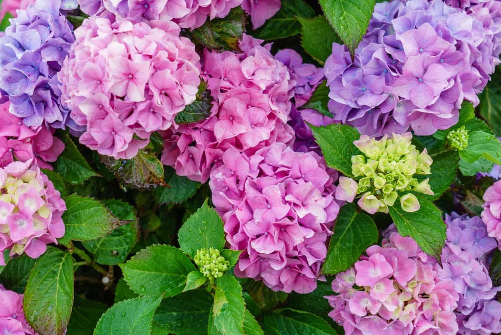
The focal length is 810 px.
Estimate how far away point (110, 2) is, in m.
0.82
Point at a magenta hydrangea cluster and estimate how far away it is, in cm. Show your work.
Position in the image: (276, 214)
Opposite edges: (258, 150), (300, 292)
Size in the image = sqrt((300 - 258)^2 + (292 - 150)^2) = 148 px
Real size ≈ 15.8 cm
Distance = focal length * real size / size in the image = 810 * 15.8 / 148 = 86.5 cm
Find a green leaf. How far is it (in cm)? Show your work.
Position in the image: (158, 270)
Opposite edges: (123, 274), (193, 267)
Size in the image = sqrt((193 - 123)^2 + (274 - 267)^2) = 70 px
Real size ≈ 7.6 cm
Distance = focal length * real size / size in the image = 810 * 7.6 / 70 = 87.9 cm
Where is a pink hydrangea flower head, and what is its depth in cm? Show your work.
Position in the image: (128, 82)
Opposite edges: (80, 141), (179, 29)
Size in the image = sqrt((179 - 80)^2 + (141 - 29)^2) = 149 px
Real size ≈ 14.9 cm
Distance = focal length * real size / size in the image = 810 * 14.9 / 149 = 81.0 cm
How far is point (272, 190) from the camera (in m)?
0.84
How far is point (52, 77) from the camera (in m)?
0.87
